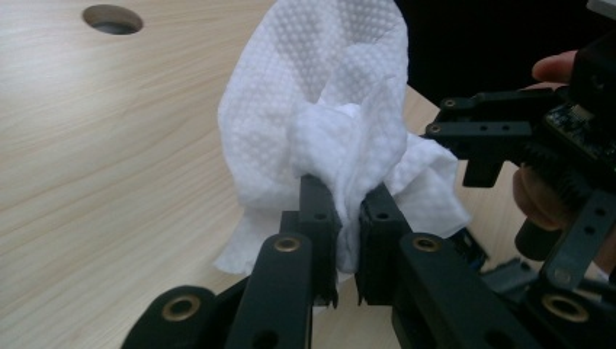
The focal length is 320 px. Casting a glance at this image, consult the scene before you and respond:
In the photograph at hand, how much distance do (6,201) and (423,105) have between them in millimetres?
406

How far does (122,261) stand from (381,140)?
163 mm

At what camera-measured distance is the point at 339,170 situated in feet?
0.31

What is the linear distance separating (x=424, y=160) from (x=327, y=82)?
5.1 cm

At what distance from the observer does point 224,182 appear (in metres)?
0.23

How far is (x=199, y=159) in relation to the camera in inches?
9.32

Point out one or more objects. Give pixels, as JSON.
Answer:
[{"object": "white dimpled wet wipe", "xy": [327, 109]}]

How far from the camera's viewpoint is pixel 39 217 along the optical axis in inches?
6.92

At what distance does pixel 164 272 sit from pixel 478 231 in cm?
27.1

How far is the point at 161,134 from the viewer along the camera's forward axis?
0.783ft

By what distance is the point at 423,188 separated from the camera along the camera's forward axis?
0.355 feet

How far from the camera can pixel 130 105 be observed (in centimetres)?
24.4

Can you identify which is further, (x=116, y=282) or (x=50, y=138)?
(x=50, y=138)

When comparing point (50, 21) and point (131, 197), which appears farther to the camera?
point (50, 21)

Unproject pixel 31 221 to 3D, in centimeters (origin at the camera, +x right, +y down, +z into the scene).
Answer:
(-15.4, 2.6, 17.3)

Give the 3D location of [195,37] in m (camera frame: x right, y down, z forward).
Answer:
(-0.117, -0.143, 0.326)

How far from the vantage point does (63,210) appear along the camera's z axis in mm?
182

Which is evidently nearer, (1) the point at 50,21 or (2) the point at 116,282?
(2) the point at 116,282
